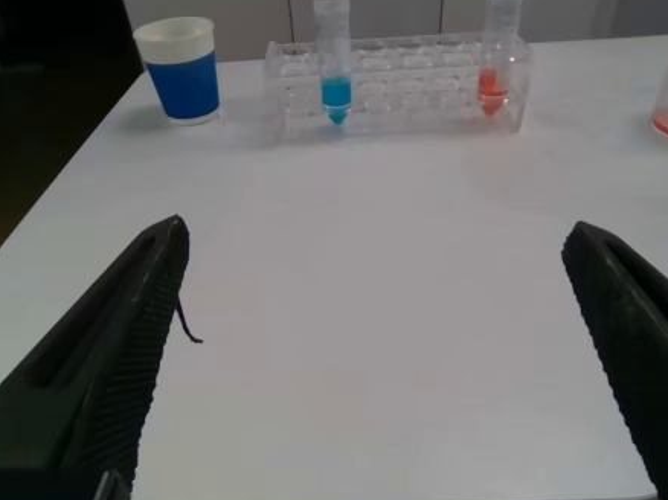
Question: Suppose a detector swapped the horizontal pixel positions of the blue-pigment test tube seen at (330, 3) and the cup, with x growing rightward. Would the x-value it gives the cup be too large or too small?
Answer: Too large

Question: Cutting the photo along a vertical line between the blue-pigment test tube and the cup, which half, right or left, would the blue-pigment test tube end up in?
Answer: Right

